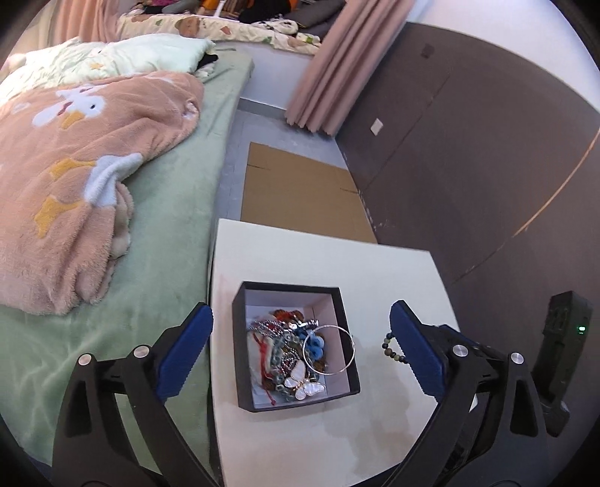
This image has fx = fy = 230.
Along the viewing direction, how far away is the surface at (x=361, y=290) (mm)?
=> ~331 mm.
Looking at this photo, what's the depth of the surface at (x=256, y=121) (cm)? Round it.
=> ~146 cm.
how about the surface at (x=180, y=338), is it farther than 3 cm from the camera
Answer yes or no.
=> Yes.
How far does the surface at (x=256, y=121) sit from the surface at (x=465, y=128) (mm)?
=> ~1314 mm.
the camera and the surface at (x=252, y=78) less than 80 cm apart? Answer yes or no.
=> No.
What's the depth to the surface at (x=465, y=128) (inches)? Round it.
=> ~27 in.
